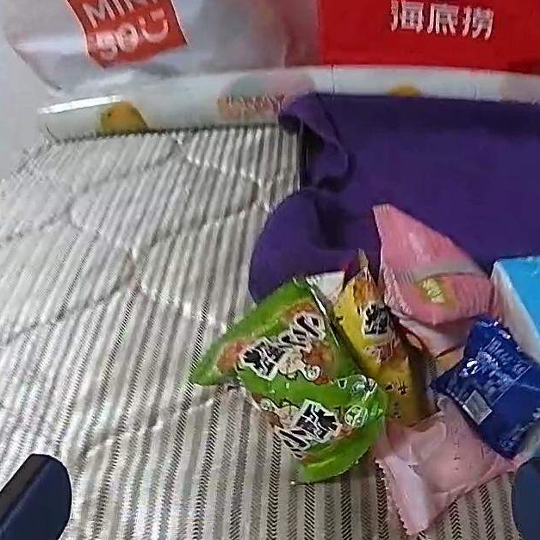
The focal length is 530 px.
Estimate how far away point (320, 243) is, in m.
0.29
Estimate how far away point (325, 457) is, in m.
0.20
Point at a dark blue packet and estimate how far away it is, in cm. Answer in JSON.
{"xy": [503, 387], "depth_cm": 19.7}
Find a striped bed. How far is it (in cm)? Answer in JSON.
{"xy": [145, 365], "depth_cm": 28.0}
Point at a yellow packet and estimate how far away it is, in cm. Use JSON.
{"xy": [374, 335], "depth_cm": 23.1}
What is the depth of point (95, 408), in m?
0.26
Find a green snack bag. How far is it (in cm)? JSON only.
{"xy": [301, 378], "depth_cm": 19.1}
